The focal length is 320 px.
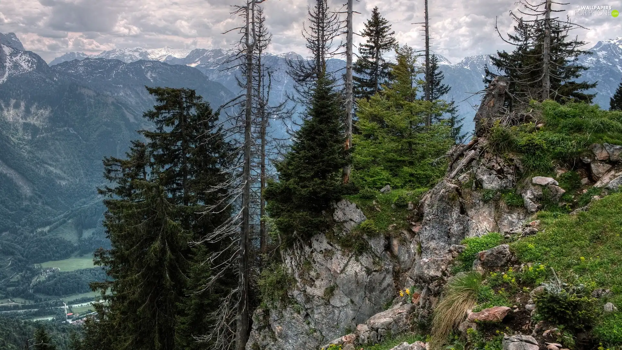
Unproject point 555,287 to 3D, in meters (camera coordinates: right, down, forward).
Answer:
(3.63, 1.67, 4.71)

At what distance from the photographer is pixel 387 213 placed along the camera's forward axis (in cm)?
1290

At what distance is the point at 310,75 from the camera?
74.2 ft

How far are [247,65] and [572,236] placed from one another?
41.6ft

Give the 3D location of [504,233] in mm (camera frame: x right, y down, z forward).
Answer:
(4621, 1390, 7578)

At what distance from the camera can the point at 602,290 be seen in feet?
15.6

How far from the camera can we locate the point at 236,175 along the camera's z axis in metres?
15.0

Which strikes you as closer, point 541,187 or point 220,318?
point 541,187

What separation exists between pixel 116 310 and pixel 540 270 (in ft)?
68.7

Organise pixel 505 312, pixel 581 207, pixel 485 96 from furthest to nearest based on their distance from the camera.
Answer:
1. pixel 485 96
2. pixel 581 207
3. pixel 505 312

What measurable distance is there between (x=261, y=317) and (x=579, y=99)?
80.5ft

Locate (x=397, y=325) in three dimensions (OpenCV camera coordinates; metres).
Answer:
(2.04, 3.55, 7.47)

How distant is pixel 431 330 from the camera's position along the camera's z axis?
620 centimetres

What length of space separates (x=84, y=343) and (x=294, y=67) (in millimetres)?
26336

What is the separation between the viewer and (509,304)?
5.26 metres

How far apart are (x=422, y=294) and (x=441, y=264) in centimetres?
81

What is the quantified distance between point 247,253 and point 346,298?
5.34m

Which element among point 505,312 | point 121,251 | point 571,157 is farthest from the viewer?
point 121,251

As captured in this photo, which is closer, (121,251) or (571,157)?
(571,157)

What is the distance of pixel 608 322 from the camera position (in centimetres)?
414

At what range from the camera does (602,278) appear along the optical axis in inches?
193

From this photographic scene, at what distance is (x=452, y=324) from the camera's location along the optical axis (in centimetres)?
568

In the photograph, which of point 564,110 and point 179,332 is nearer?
point 564,110
